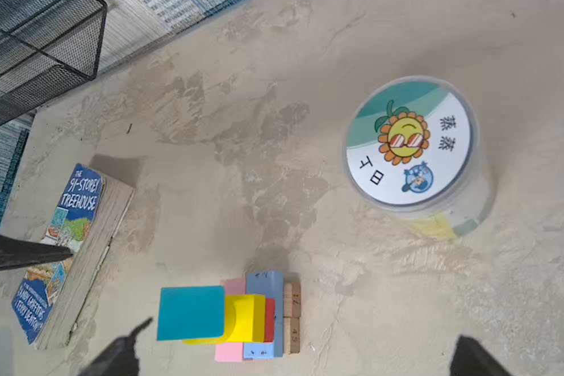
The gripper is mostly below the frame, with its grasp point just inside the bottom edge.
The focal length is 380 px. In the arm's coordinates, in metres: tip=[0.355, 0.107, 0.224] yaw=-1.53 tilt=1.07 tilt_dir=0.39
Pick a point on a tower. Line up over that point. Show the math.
Tower: pixel (251, 317)
Going straight down, the gripper lands at: (463, 366)
Offset right in the picture ≈ -0.128 m
Offset up in the picture ≈ 0.031 m
Picture right, in the arm's axes = (cos(yaw), sin(yaw)) = (cos(-1.53), sin(-1.53)) = (0.041, -0.999)
Picture up, in the arm's axes = (-sin(yaw), cos(yaw)) = (0.999, 0.041)
Move = offset right · picture right + offset up · picture up = -0.128 · (0.041, -0.999) + 0.031 · (0.999, 0.041) = (0.026, 0.129) m
New position = tip + move = (0.355, 0.107) + (0.026, 0.129) = (0.381, 0.236) m
Distance to move = √(0.026² + 0.129²) = 0.132 m
Already lined up (within 0.02 m)? 0.132 ≥ 0.02, so no
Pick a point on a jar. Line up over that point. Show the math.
Jar: pixel (409, 151)
Going straight down, the gripper lands at: (463, 366)
Offset right in the picture ≈ 0.009 m, after correcting for the viewing angle (in raw pixels, the point is left of the landing spot)
Offset up in the picture ≈ 0.105 m
Picture right, in the arm's axes = (cos(yaw), sin(yaw)) = (cos(-1.53), sin(-1.53)) = (0.041, -0.999)
Picture up, in the arm's axes = (-sin(yaw), cos(yaw)) = (0.999, 0.041)
Move = offset right · picture right + offset up · picture up = 0.009 · (0.041, -0.999) + 0.105 · (0.999, 0.041) = (0.105, -0.005) m
New position = tip + move = (0.355, 0.107) + (0.105, -0.005) = (0.460, 0.102) m
Distance to move = √(0.105² + (-0.005)²) = 0.105 m
Already lined up (within 0.02 m)? 0.105 ≥ 0.02, so no
